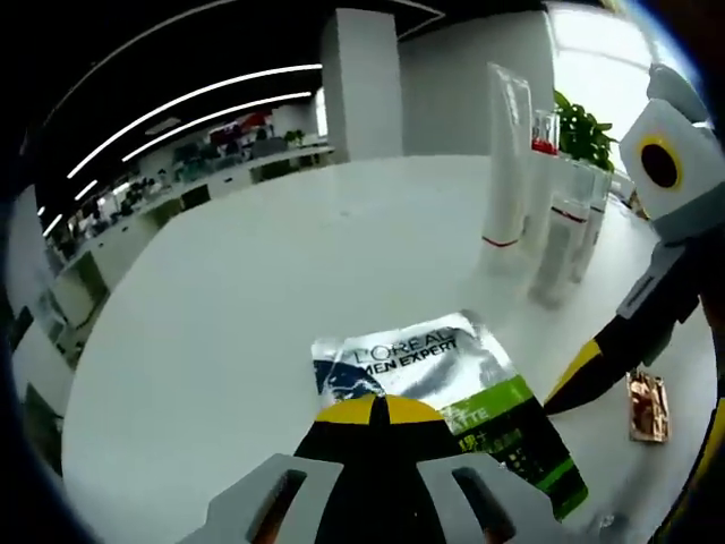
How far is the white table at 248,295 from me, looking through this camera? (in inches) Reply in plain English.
About 8.2 inches.
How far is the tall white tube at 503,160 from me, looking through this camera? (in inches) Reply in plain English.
About 5.9 inches.
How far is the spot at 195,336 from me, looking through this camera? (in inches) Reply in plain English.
About 6.5 inches.
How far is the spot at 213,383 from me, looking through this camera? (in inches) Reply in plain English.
About 5.1 inches.
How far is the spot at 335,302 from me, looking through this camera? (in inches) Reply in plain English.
About 7.6 inches.
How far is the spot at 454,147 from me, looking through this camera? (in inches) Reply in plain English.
About 100.4 inches.
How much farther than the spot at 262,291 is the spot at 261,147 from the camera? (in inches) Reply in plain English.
That's about 102.6 inches.
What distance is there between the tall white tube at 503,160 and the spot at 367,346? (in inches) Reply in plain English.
It comes to 6.8 inches.
